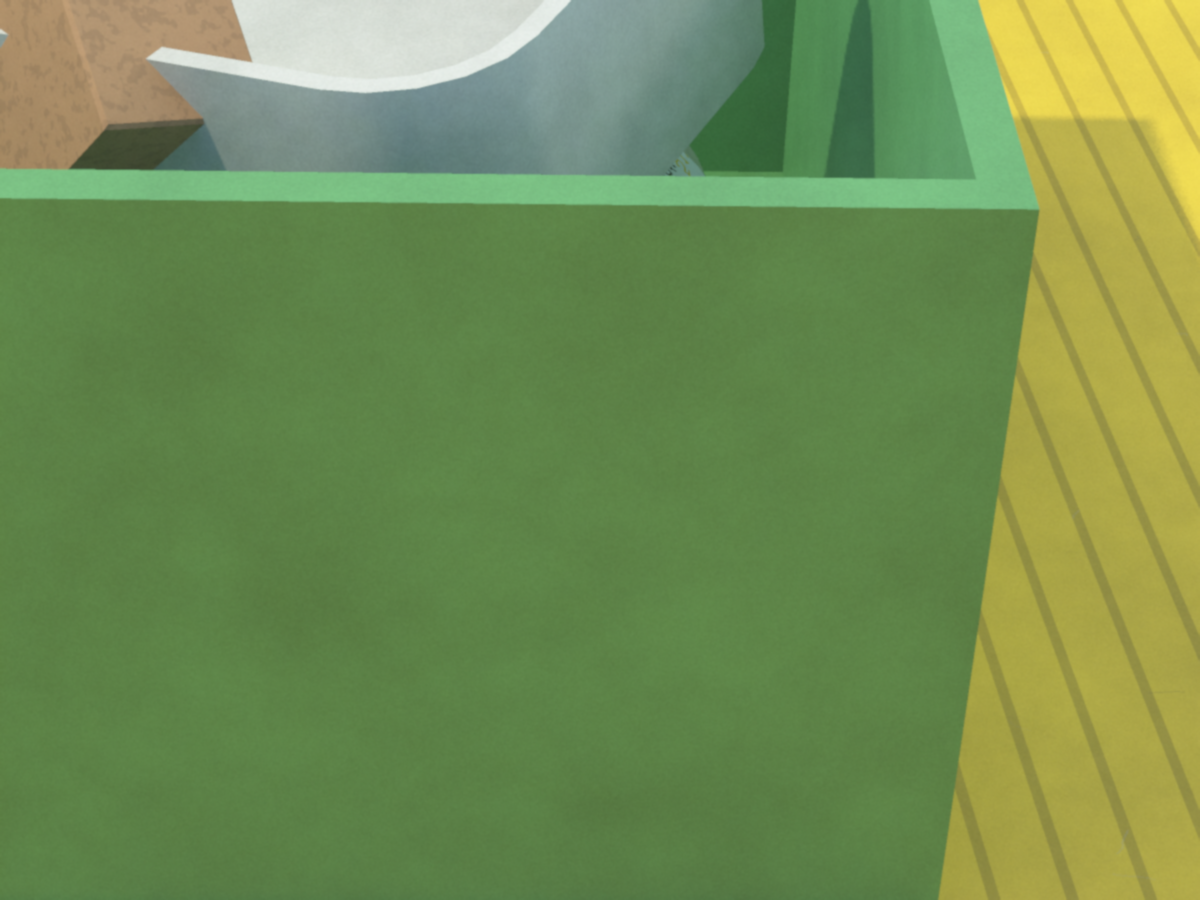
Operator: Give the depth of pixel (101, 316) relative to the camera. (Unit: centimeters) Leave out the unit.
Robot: 46.4
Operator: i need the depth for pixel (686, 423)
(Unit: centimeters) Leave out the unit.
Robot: 48.1
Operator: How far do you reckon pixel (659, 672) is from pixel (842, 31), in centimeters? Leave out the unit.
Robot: 20.2
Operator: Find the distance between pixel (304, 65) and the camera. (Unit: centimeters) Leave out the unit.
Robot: 60.5
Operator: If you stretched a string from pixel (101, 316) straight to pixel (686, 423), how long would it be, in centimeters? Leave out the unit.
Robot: 10.5
